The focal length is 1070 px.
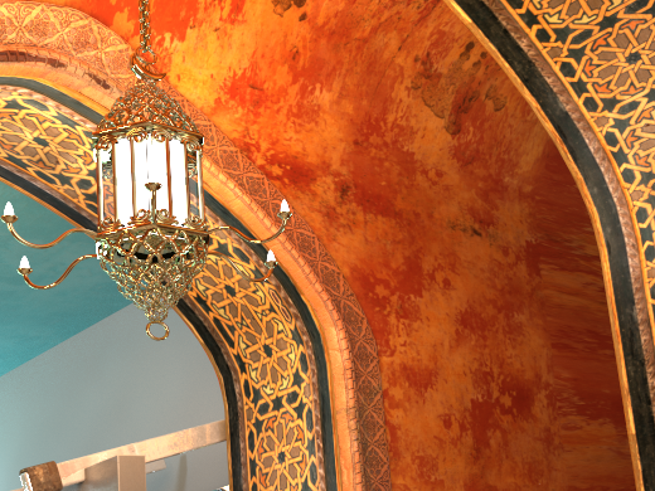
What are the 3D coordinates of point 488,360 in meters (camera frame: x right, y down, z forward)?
(1.12, 0.80, 7.42)

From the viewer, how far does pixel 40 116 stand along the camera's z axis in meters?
6.35

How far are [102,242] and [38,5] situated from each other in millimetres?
1640

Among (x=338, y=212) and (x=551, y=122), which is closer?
(x=551, y=122)

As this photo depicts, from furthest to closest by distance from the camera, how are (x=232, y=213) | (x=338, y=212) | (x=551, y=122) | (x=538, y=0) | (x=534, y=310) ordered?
1. (x=534, y=310)
2. (x=338, y=212)
3. (x=232, y=213)
4. (x=551, y=122)
5. (x=538, y=0)

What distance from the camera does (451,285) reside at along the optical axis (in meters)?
7.43

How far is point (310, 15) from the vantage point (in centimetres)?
676

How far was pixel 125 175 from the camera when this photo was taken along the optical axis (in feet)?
15.9

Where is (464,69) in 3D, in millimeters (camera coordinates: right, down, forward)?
(925, -1214, 7514)

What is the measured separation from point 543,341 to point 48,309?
4.30m

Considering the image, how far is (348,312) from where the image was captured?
6.74m

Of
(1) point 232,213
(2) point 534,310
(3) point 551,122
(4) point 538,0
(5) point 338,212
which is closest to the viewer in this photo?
(4) point 538,0

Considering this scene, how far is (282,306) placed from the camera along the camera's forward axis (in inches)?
268

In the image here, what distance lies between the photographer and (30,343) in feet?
34.8

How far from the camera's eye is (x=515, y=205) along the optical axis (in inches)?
320

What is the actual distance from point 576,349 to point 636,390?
3.37m

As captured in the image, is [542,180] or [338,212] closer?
[338,212]

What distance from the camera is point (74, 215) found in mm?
7091

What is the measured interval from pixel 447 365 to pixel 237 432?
143 cm

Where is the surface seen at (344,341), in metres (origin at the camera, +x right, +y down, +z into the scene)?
(0.12, 0.58, 6.55)

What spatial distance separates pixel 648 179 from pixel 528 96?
0.70 meters

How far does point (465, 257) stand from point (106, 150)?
3.32 m

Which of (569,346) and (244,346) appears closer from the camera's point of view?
(244,346)
